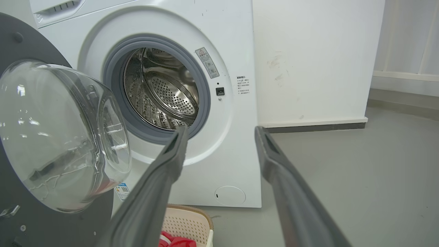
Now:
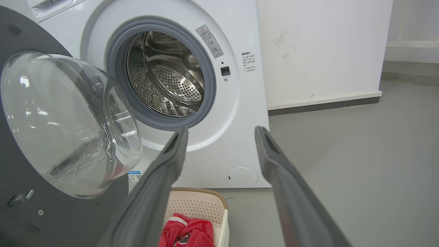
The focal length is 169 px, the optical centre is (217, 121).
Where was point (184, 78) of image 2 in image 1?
[179, 91]
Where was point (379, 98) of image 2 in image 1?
[365, 124]
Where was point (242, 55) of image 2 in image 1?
[237, 78]
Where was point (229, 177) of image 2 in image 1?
[216, 195]
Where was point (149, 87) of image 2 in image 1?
[143, 98]
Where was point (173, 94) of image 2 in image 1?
[166, 106]
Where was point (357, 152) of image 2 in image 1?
[343, 175]
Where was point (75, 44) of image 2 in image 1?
[74, 54]
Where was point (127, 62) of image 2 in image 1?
[124, 73]
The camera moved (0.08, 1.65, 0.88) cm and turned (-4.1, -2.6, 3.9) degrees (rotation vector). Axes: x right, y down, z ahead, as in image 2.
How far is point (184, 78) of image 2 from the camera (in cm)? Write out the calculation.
Same point in image 1: (179, 91)
Lens distortion: small
Without the rotation = (179, 91) rotated by (4.1, 2.6, -3.9) degrees = (184, 81)
Parallax in y = 81 - 78 = 3 px, too small to triangulate
Depth by eye ≈ 87.9 cm
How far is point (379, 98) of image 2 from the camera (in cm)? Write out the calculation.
Same point in image 1: (365, 124)
Lens distortion: too large to triangulate
Depth by eye ≈ 100.1 cm
